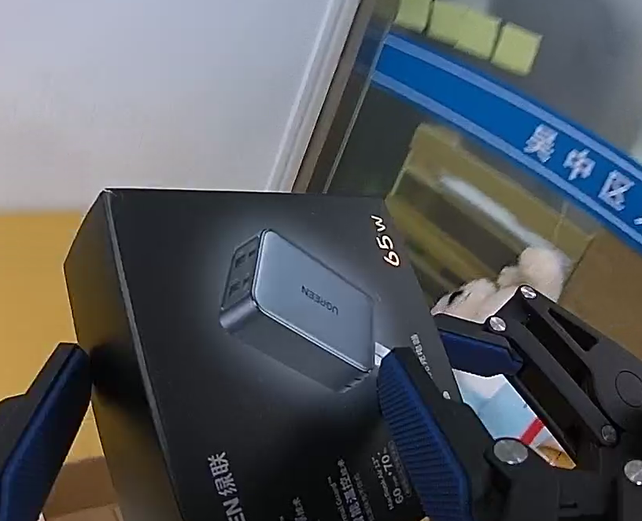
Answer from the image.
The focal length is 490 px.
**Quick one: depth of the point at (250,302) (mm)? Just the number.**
91

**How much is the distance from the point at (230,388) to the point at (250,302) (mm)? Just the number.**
17

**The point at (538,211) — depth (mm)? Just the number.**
748

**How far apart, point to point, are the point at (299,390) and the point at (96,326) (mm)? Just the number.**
45

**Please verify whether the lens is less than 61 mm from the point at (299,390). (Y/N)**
N

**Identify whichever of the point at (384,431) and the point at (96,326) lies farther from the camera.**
point at (384,431)

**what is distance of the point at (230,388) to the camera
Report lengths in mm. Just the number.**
90

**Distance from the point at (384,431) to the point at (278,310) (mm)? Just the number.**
46

